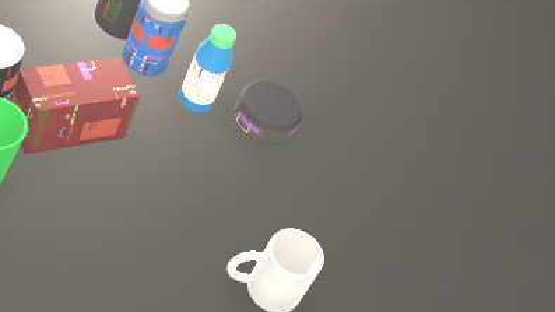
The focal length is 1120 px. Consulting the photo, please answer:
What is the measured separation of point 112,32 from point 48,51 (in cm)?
9.1

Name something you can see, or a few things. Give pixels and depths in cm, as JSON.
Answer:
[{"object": "can", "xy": [267, 112], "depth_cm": 143.8}]

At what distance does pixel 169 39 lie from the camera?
140.5 centimetres

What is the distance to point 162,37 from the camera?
139.7cm

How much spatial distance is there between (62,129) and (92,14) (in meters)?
0.245

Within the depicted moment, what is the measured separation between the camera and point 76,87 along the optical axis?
1296 millimetres

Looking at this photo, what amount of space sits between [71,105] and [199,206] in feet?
0.639

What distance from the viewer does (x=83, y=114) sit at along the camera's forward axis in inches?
51.13

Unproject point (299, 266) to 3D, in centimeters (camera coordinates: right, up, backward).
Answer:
(2.6, -12.9, -130.9)

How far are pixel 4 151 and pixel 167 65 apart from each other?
313 millimetres

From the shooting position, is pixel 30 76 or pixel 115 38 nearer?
pixel 30 76

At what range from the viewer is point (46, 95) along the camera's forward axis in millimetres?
1274

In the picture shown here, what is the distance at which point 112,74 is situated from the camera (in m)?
1.328

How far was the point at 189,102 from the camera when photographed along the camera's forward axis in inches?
56.56

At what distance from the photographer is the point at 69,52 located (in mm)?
1436

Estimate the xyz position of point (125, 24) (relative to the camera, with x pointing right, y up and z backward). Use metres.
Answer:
(-0.196, 0.170, -1.457)
